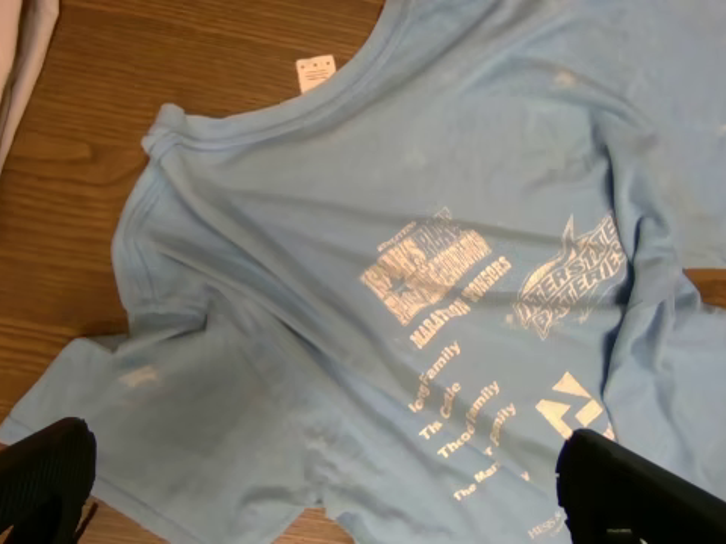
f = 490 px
Q1. Find the distance between the spot at pixel [327, 484] and the spot at pixel [691, 351]. Use m. Number only.
A1. 0.293

Q2. Of the spot at pixel [59, 485] and the spot at pixel [586, 58], which has the smaller depth?
A2. spot at pixel [59, 485]

Q3. Identify whichever of the spot at pixel [185, 449] and the spot at pixel [691, 351] lies farther from the camera.
A3. spot at pixel [691, 351]

Q4. Looking at this photo, what's the depth of the spot at pixel [327, 484] in m? Number only.
A4. 0.341

Q5. How big is the depth gap between the spot at pixel [714, 174] and the spot at pixel [277, 55] in m? Number only.
A5. 0.056

